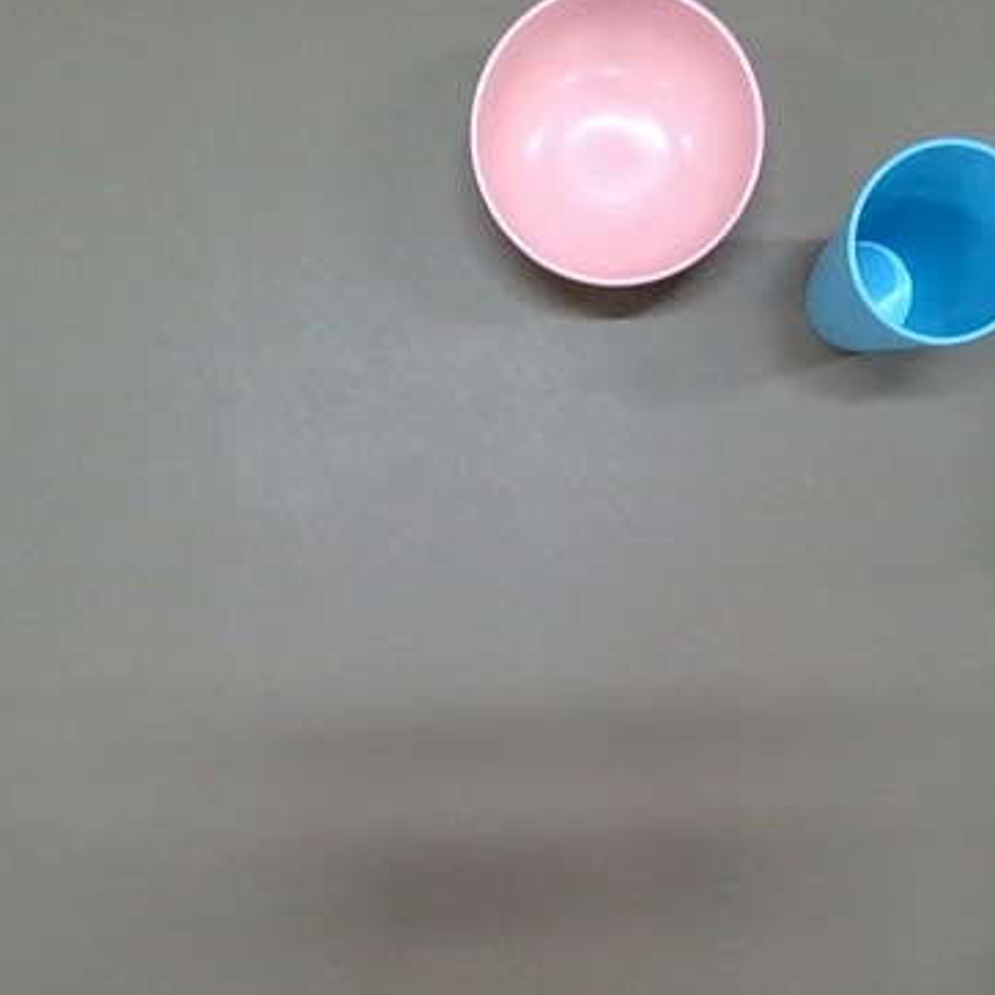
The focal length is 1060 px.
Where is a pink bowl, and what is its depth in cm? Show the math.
Position in the image: (620, 105)
Opposite edges: (472, 139), (763, 139)
Span in pixels = 763 - 472 = 291 px
Real span ≈ 13.4 cm
Depth = focal length · real span / span in pixels = 1060 · 13.4 / 291 = 48.8 cm
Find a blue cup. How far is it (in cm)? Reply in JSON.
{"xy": [936, 253], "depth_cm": 50.8}
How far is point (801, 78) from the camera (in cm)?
53.0
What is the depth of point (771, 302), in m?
0.543
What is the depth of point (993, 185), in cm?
44.7
